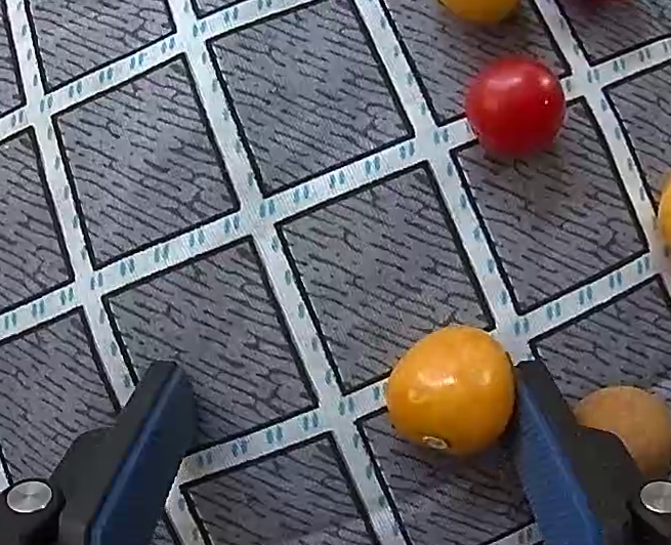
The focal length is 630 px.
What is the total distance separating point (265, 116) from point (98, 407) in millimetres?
71

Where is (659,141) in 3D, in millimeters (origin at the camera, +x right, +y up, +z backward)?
(74, 28, -128)

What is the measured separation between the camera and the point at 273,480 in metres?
0.125

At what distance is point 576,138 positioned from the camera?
129mm

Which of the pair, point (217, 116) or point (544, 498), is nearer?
point (544, 498)

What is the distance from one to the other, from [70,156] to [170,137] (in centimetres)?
2.4

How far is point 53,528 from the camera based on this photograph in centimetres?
7.3

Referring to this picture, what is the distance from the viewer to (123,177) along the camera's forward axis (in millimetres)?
128

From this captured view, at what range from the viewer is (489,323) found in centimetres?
12.7

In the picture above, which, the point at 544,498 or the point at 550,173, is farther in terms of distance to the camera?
the point at 550,173

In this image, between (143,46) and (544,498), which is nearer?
(544,498)

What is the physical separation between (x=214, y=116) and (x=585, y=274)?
8.5 cm

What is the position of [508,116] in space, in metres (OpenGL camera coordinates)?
(0.033, 0.029, -0.114)

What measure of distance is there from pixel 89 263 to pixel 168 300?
1.9 cm

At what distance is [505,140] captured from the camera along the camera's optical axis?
0.384 ft

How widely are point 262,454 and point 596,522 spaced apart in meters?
0.071

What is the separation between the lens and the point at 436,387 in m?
0.110

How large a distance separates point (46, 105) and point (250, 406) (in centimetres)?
8.1

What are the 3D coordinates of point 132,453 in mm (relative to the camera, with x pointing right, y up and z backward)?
(-31, -28, -90)

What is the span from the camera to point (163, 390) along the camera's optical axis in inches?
4.25

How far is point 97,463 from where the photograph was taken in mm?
86
